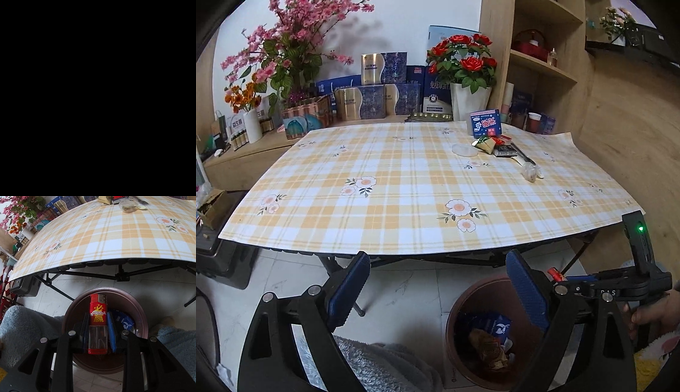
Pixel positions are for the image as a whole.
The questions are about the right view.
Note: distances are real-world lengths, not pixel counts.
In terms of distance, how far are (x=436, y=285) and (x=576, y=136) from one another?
102.8 centimetres

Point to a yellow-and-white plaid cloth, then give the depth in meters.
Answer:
[408, 193], 0.308 meters

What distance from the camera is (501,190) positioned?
1.119 ft

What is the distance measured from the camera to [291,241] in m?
0.200

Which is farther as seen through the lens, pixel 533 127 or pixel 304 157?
pixel 533 127

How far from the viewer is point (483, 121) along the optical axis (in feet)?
1.684

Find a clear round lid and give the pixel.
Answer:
(463,150)

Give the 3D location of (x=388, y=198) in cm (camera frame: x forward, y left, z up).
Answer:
(29.4, 7.8, 0.3)

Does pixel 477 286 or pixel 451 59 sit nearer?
pixel 477 286

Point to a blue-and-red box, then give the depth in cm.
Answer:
(485,122), 51.0 cm

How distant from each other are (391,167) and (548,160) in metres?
0.474

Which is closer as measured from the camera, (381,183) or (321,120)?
(381,183)

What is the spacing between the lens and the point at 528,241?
245mm

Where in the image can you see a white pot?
(468,93)

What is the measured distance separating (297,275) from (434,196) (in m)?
0.750

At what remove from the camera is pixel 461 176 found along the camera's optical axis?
368mm

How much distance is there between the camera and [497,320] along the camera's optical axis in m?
0.433

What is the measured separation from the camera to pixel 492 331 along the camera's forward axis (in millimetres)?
411

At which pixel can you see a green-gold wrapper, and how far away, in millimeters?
(485, 143), 439 millimeters

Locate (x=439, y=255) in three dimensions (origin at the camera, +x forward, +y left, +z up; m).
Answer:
(0.224, -0.003, -0.067)

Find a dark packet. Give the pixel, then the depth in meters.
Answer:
(504, 150), 0.464 meters

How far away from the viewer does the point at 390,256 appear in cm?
21.5

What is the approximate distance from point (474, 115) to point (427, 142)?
0.177 m
